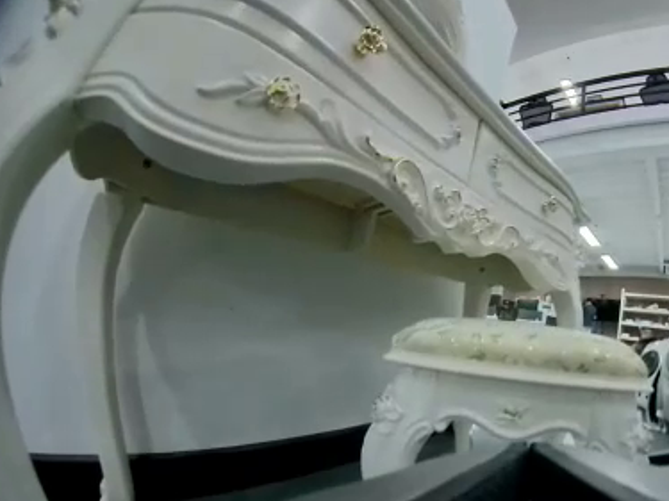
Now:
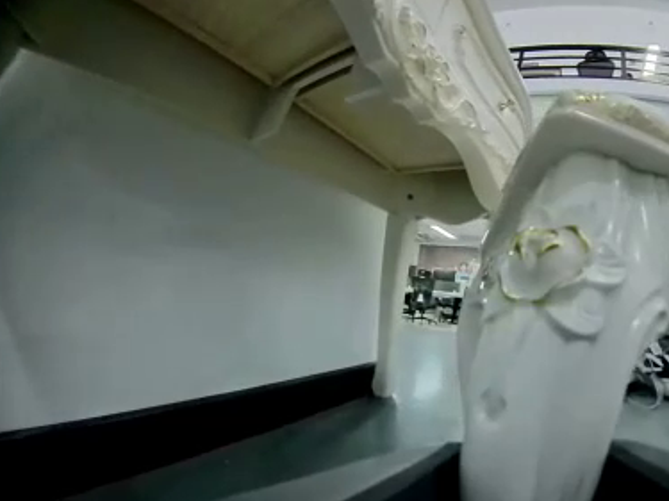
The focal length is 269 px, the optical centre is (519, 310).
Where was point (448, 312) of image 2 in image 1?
hidden
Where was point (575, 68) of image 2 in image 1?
[638, 96]
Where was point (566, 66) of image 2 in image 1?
[629, 95]
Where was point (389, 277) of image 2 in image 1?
hidden
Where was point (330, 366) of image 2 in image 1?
hidden
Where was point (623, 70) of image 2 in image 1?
out of view
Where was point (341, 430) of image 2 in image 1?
hidden
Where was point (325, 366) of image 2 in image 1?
hidden
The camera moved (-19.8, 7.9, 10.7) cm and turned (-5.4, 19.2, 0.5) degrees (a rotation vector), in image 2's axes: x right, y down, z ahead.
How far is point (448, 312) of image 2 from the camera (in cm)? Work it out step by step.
Same point in image 1: hidden, so can't triangulate
Depth: about 567.2 cm
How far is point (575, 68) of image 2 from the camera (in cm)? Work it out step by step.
Same point in image 1: (638, 96)
Lens distortion: too large to triangulate
Depth: about 270.7 cm
